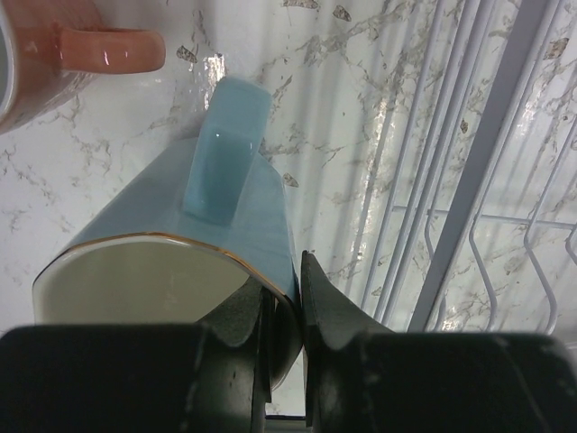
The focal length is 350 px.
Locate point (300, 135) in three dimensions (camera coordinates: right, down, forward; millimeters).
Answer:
(4, -45, 196)

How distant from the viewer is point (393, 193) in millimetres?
213

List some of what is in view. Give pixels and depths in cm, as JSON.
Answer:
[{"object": "light blue cup", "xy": [136, 217], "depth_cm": 10.7}]

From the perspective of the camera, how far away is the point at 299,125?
0.635 feet

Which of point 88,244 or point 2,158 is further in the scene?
point 2,158

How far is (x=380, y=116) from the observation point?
0.19 meters

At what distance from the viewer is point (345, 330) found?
0.236ft

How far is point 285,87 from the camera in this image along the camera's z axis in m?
0.18

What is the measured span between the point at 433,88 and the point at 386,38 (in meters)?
0.04

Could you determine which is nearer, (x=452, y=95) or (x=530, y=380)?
(x=530, y=380)

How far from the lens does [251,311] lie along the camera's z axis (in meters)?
0.09

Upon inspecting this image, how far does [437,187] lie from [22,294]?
281mm

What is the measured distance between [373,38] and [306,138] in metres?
0.06

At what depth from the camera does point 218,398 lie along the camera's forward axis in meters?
0.05

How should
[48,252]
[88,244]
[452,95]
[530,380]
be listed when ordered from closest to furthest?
[530,380] < [88,244] < [452,95] < [48,252]

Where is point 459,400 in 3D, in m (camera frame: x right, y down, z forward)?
(0.014, 0.016, 0.030)

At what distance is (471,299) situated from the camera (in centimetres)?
25.2

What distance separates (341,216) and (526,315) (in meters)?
0.17
